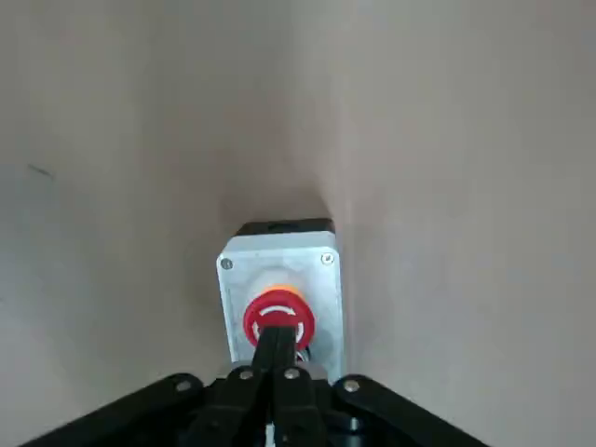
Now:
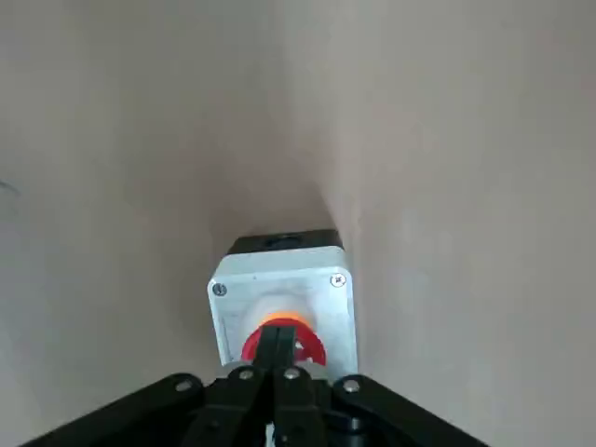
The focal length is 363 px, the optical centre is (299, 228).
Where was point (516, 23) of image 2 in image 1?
[490, 41]
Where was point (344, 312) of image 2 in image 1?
[332, 286]
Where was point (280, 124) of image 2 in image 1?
[283, 124]
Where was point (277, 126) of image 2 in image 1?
[281, 126]
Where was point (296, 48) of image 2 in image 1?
[298, 59]
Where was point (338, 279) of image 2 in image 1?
[328, 258]
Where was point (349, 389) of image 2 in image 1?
on the gripper
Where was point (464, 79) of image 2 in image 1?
[445, 88]
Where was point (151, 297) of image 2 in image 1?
[166, 274]
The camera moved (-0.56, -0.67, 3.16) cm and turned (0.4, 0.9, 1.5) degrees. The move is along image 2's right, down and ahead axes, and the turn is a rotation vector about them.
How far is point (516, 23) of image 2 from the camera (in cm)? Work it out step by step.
In image 1: (490, 41)
Lens distortion: small
Corrected for the turn = (490, 41) rotated by (-0.4, -0.9, -1.5) degrees = (477, 41)
Shift in x = 477 - 516 = -39 px
Pixels from centre = 477 - 299 = 178 px
Depth = (focal length * move right - pixels from centre * move ahead) / shift = (363 * (-0.56) - 178 * 3.16) / (-39) = (-203.28 - 562.48) / (-39) = -765.76 / (-39) = 19.6 cm
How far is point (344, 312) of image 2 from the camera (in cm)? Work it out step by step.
In image 1: (332, 286)
Lens distortion: small
Corrected for the turn = (332, 286) rotated by (-0.4, -0.9, -1.5) degrees = (328, 288)
Shift in y = 288 - 312 = -24 px
Pixels from centre = 288 - 228 = 60 px
Depth = (focal length * move down - pixels from centre * move ahead) / shift = (363 * (-0.67) - 60 * 3.16) / (-24) = (-243.21 - 189.6) / (-24) = -432.81 / (-24) = 18.0 cm
